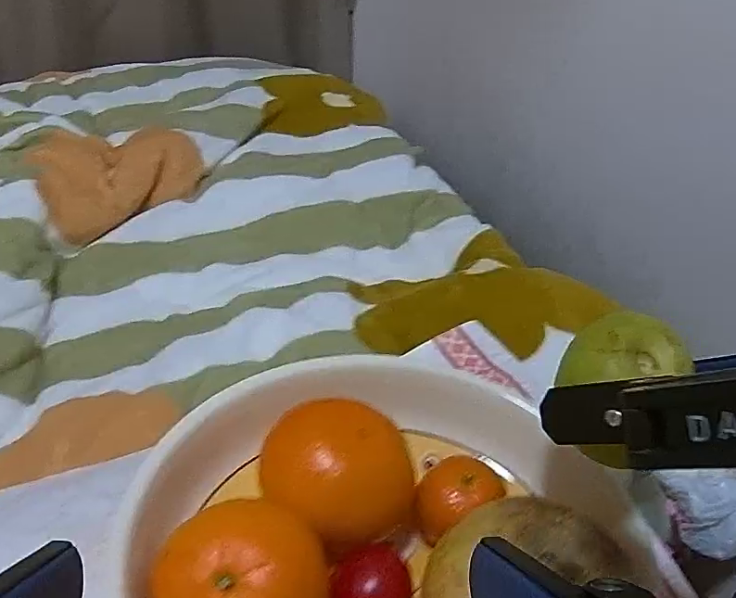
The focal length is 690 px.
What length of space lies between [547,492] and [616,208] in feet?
2.041

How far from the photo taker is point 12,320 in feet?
1.853

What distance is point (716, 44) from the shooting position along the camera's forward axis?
63.2 cm

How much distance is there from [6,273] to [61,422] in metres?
0.202

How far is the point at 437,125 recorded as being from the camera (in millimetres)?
1120

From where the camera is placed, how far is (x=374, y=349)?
0.529m

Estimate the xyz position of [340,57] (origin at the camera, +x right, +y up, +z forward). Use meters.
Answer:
(-0.044, 0.478, 1.311)

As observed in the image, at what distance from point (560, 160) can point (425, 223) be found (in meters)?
0.248

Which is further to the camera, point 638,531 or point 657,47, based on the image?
point 657,47

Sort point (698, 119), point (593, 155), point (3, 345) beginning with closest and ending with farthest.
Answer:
point (3, 345) < point (698, 119) < point (593, 155)

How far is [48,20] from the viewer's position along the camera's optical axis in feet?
3.667

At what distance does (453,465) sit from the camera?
25.8 cm

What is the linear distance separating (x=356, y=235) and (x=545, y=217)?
1.075 feet

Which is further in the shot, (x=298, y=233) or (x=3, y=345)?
(x=298, y=233)

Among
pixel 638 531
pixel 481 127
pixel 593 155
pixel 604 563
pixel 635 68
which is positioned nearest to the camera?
pixel 604 563

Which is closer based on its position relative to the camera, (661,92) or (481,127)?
(661,92)

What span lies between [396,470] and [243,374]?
293mm

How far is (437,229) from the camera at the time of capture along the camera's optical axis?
76.3cm

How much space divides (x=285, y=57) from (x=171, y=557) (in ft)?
4.413

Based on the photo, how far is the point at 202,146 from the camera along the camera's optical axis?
84.8 centimetres

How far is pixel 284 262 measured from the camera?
70.6 centimetres

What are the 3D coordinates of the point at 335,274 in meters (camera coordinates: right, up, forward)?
(-0.032, 0.024, 0.693)

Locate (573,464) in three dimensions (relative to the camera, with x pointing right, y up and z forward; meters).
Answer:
(0.087, -0.067, 0.276)
